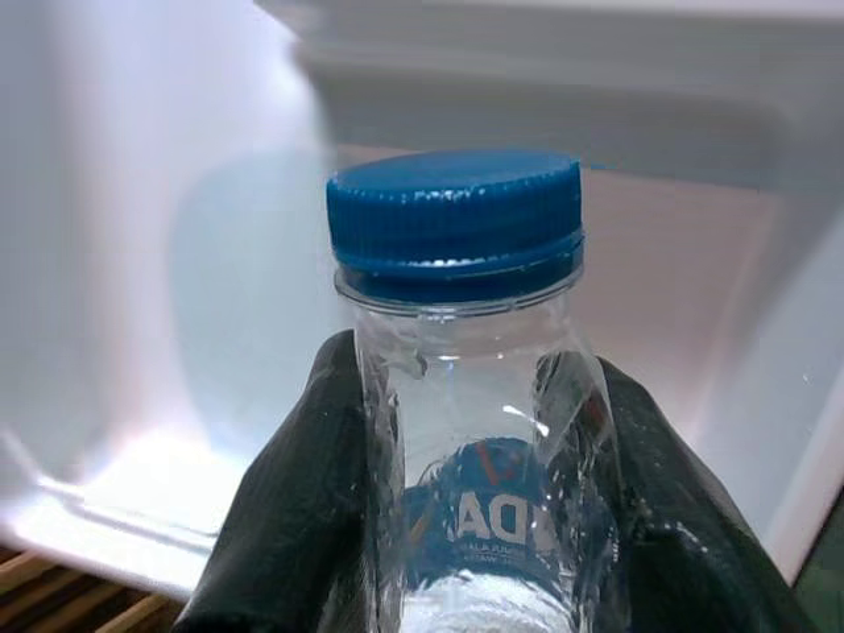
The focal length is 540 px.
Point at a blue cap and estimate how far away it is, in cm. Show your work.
Pixel: (438, 227)
Opposite edges: (331, 231), (580, 222)
Size in the image = √((580 - 331)² + (231 - 222)²) = 249 px
Real size ≈ 3.0 cm
Distance from the camera = focal length × real size / size in the image = 540 × 3.0 / 249 = 6.5 cm
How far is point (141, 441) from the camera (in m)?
0.249
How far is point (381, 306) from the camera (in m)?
0.067
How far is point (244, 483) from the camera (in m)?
0.062
